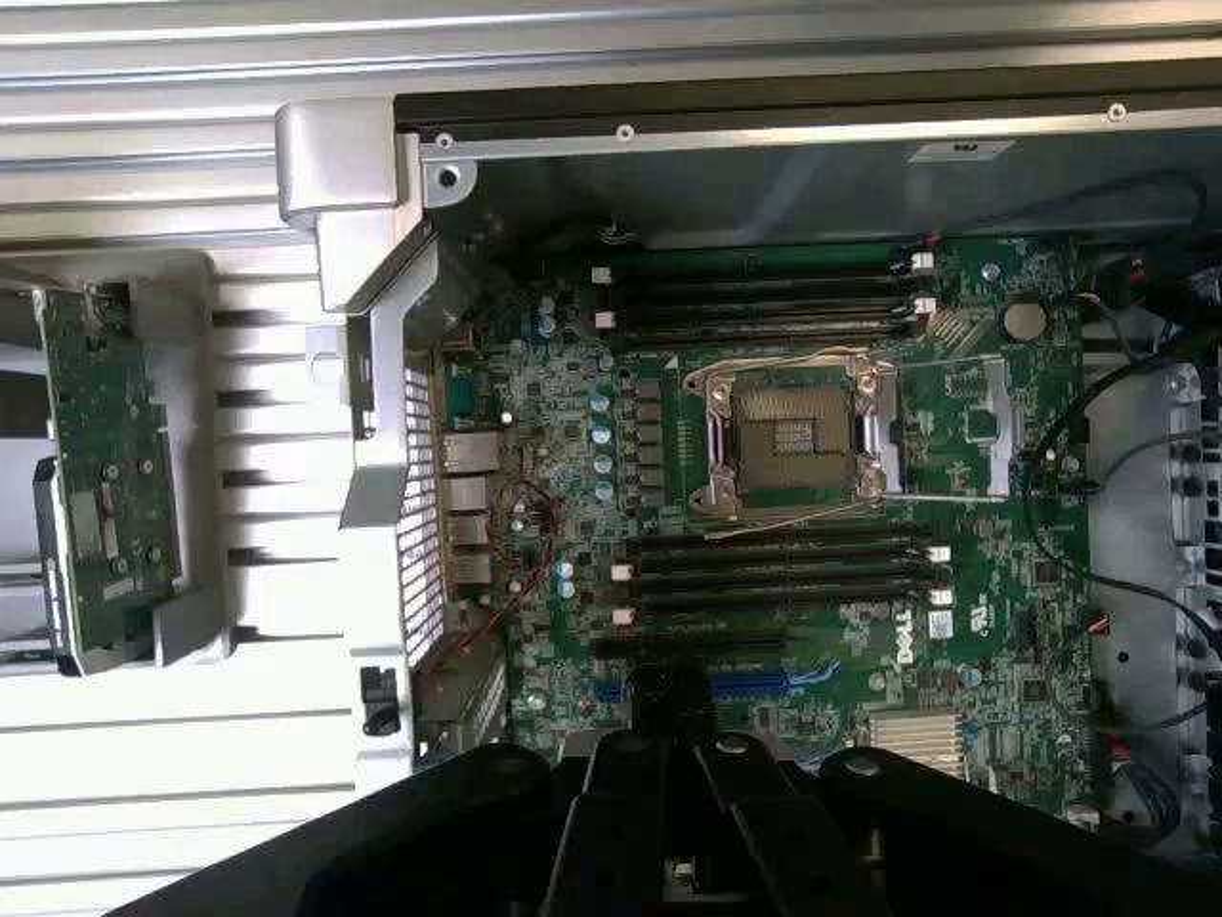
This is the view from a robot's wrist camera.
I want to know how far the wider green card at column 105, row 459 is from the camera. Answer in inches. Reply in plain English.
The wider green card at column 105, row 459 has a depth from the camera of 12.4 in.
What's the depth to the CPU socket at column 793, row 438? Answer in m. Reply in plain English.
The camera sees the CPU socket at column 793, row 438 at a depth of 0.357 m.
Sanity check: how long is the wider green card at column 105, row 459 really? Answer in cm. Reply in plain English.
The maximum extent of the wider green card at column 105, row 459 is roughly 15.9 cm.
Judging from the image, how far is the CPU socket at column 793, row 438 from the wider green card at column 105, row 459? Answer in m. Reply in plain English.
The distance from the CPU socket at column 793, row 438 to the wider green card at column 105, row 459 is 0.304 m.
